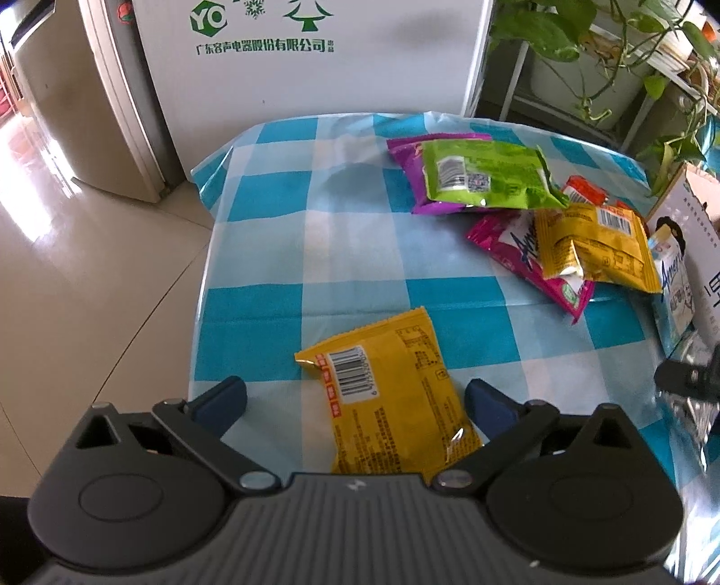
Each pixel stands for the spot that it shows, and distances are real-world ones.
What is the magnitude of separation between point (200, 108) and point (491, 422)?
0.564 metres

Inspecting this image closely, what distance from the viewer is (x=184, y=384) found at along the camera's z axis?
43.6cm

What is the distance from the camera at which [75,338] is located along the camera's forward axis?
0.460 meters

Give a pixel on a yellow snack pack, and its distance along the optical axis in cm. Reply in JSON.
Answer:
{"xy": [392, 396], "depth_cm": 13.5}

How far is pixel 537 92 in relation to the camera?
1.519 ft

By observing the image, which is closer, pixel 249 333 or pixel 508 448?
pixel 508 448

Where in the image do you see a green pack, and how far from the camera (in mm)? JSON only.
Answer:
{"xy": [491, 176], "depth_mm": 160}

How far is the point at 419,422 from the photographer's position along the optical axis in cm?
12.6

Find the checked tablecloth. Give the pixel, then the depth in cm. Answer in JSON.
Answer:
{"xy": [315, 234], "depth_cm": 19.9}

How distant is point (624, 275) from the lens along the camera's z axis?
0.477 feet

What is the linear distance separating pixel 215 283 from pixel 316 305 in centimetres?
6.1

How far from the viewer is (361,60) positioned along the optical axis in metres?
0.295

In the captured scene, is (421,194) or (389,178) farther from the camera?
(389,178)

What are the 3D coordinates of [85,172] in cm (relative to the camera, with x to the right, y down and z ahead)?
(-71.6, -34.5, 62.2)

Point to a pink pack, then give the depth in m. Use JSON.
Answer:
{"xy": [509, 248], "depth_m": 0.178}

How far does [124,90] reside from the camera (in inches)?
15.70

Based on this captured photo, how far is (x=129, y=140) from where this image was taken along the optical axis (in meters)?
0.463

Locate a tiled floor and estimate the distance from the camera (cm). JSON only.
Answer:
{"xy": [90, 270], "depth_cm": 53.5}

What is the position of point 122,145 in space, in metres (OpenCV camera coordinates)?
(-0.441, -0.298, 0.470)

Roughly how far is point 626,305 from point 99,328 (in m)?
0.712

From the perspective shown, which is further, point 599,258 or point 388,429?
point 599,258

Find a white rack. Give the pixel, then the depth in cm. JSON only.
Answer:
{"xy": [515, 81], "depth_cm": 42.7}

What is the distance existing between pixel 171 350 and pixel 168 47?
478 millimetres
